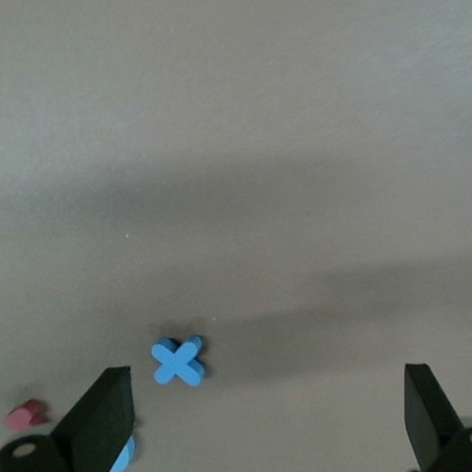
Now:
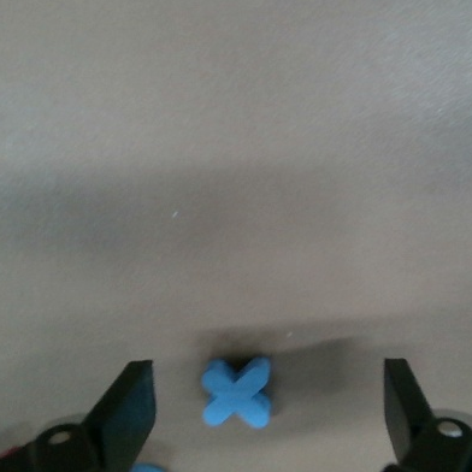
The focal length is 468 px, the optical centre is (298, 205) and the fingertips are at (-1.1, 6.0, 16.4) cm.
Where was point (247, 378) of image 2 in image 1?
[182, 350]
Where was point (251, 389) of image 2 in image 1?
[186, 357]
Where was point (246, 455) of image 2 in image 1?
[188, 405]
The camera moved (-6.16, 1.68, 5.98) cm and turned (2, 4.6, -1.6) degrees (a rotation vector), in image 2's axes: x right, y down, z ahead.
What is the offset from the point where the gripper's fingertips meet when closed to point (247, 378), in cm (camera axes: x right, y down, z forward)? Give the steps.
In image 1: (182, 350)
Lens distortion: small
With the camera's turn undone = (182, 350) rotated by (-2, -4.6, 1.6) degrees = (135, 368)
Shift in x = 135 - 247 = -112 px
Pixels from centre = 135 - 298 = -163 px
Depth = (focal length · move right - pixels from centre · move ahead) / shift = (468 · (-6.16) - (-163) · 5.98) / (-112) = (-2882.88 - (-974.74)) / (-112) = -1908.14 / (-112) = 17.0 cm
Right of the camera = (x - centre x) · depth / focal length = (247 - 298) · 17.0 / 468 = -1.9 cm
Down from the camera = (y - centre y) · depth / focal length = (378 - 205) · 17.0 / 468 = 6.3 cm
From the fingertips = (right, down, depth) - fingertips = (-1.9, 6.3, 17.0) - (-1.1, 6.0, 16.4) = (-0.8, 0.3, 0.6) cm
Between the fingers? maybe
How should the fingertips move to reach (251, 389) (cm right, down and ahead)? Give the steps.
In image 1: (186, 357)
Lens distortion: small
With the camera's turn undone = (186, 357) rotated by (-2, -4.6, 1.6) degrees = (139, 375)
Shift in x = 139 - 251 = -112 px
Pixels from centre = 139 - 298 = -159 px
Depth = (focal length · move right - pixels from centre · move ahead) / shift = (468 · (-6.16) - (-159) · 5.98) / (-112) = (-2882.88 - (-950.82)) / (-112) = -1932.06 / (-112) = 17.3 cm
Right of the camera = (x - centre x) · depth / focal length = (251 - 298) · 17.3 / 468 = -1.7 cm
Down from the camera = (y - centre y) · depth / focal length = (389 - 205) · 17.3 / 468 = 6.8 cm
From the fingertips = (right, down, depth) - fingertips = (-1.7, 6.8, 17.3) - (-1.1, 6.0, 16.4) = (-0.6, 0.8, 0.9) cm
Between the fingers? maybe
